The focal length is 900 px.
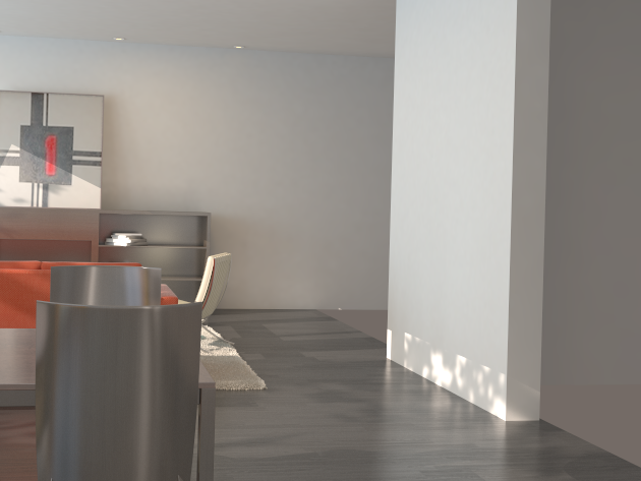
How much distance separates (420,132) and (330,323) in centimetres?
337

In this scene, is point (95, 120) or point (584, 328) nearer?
point (584, 328)

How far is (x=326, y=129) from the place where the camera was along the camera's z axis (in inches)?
437

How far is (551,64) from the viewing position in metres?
6.69

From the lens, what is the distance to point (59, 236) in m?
9.72

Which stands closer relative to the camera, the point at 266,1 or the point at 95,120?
the point at 266,1

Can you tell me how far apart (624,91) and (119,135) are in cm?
590

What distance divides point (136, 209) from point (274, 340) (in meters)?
3.02

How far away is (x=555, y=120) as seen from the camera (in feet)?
22.0

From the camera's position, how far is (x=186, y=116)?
35.1ft

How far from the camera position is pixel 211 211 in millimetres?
10805

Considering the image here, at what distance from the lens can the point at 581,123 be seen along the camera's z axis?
6.76 metres

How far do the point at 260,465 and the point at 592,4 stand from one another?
4.34 meters

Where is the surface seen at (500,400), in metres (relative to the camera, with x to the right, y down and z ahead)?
(1.09, 0.97, 5.64)

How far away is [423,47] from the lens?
699 centimetres

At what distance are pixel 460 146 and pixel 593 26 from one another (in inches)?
58.5

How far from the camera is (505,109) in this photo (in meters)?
5.61

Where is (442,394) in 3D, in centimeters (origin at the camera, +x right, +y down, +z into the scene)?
(83, 105, 629)

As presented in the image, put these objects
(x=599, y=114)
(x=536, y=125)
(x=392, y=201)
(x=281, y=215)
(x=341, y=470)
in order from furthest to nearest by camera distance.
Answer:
1. (x=281, y=215)
2. (x=392, y=201)
3. (x=599, y=114)
4. (x=536, y=125)
5. (x=341, y=470)

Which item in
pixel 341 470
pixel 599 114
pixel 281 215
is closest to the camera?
pixel 341 470

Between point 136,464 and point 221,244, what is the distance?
8348mm

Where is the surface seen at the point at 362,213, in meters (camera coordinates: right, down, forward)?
(0.52, -0.34, 11.27)
